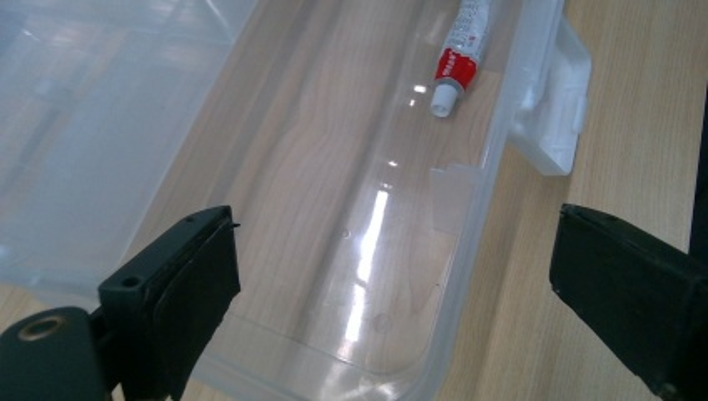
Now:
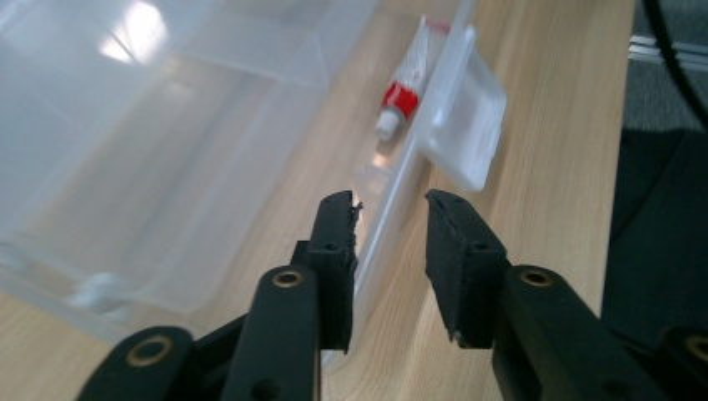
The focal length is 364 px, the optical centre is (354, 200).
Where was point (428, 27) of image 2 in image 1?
out of view
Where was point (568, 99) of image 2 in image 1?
[655, 50]
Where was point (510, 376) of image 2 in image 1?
on the gripper
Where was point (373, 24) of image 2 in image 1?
out of view
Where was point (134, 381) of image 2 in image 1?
on the gripper
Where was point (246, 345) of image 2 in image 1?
on the gripper
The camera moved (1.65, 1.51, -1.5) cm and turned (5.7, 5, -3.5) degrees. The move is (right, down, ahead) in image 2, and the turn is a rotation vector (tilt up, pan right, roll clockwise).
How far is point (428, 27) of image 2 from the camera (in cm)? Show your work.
Match in image 1: out of view, so can't triangulate
Depth ≈ 30.3 cm
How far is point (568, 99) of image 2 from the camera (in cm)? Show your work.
Match in image 1: (655, 50)
Lens distortion: small
Corrected for the turn = (655, 50) rotated by (-5.7, -5, 3.5) degrees = (603, 115)
Disparity in x = 603 − 568 = 35 px
Pixels from centre = 603 − 354 = 249 px
Depth = (focal length × move right − pixels from centre × move ahead) ÷ disparity = (364 × 1.65 − 249 × (-1.5)) ÷ 35 = (600.6 − (-373.5)) ÷ 35 = 974.1 ÷ 35 = 27.8 cm
